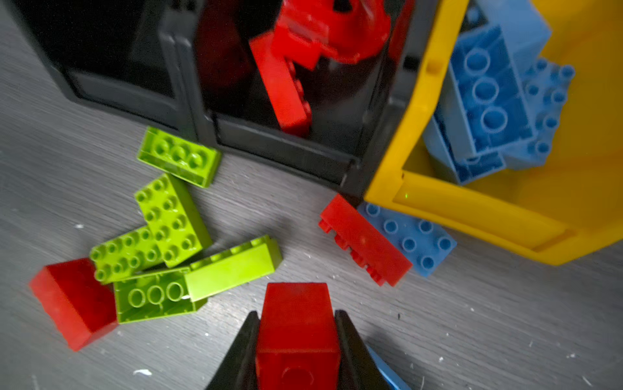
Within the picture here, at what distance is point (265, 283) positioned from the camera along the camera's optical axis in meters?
0.178

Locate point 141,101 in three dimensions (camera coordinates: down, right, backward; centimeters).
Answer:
(-6.2, -11.0, -15.3)

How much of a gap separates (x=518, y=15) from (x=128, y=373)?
36.9 centimetres

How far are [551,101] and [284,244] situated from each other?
19.9 centimetres

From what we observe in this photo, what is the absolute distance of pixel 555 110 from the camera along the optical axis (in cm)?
14.1

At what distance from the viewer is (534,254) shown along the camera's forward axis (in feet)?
0.423

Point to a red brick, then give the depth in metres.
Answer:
(296, 357), 0.072 metres

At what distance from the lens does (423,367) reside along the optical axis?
0.162 m

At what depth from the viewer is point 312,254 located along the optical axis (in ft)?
0.575

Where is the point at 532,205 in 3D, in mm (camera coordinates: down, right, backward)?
(6, 155, -144)

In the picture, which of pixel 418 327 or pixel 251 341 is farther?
pixel 418 327

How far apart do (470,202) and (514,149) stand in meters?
0.055

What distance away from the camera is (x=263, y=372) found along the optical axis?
0.243 feet

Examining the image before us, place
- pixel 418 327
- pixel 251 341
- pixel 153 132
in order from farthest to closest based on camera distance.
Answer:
pixel 153 132
pixel 418 327
pixel 251 341

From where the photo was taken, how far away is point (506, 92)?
122mm

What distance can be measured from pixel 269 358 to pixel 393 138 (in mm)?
104

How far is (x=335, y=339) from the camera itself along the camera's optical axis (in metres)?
0.076
